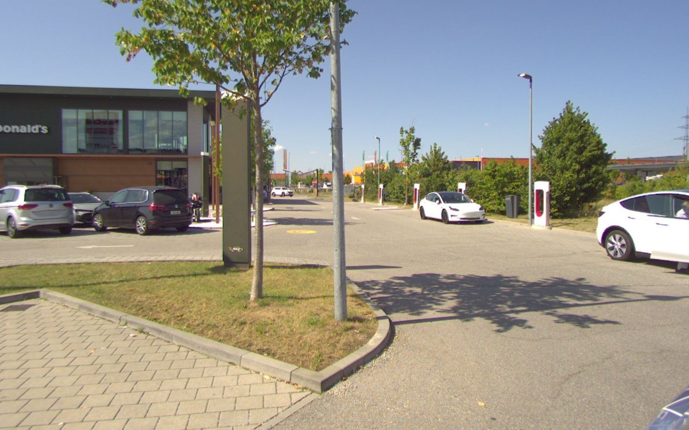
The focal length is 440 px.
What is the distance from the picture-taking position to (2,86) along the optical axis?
32953 millimetres

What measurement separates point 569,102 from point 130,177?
33045 millimetres

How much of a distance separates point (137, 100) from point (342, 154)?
37436 mm

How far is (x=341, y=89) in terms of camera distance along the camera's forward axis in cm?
472

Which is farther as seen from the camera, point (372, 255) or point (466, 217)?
point (466, 217)

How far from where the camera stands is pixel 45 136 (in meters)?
35.3

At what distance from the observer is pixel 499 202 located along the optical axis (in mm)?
25189

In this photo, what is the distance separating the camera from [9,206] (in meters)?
13.8

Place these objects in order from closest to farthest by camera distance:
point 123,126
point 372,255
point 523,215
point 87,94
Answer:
point 372,255, point 523,215, point 87,94, point 123,126

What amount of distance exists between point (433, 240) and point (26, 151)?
36628 mm

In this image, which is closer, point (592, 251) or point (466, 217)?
point (592, 251)

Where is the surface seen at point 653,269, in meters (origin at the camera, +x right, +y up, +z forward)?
(6.12, -1.04, 9.21)

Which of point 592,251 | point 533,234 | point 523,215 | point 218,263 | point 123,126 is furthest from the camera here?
point 123,126

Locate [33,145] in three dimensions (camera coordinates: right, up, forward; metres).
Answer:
(-25.75, 5.51, 35.19)

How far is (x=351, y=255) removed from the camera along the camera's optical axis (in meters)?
9.97

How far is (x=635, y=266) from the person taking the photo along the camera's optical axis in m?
9.72

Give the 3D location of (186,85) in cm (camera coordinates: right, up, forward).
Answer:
(-199, 158, 541)

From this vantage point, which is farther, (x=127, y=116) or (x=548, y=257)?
(x=127, y=116)

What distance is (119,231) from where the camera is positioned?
15495 millimetres

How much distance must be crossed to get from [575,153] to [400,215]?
9.40 meters

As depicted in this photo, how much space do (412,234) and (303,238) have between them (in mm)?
4122

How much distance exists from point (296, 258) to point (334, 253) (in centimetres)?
118

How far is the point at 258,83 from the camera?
534cm
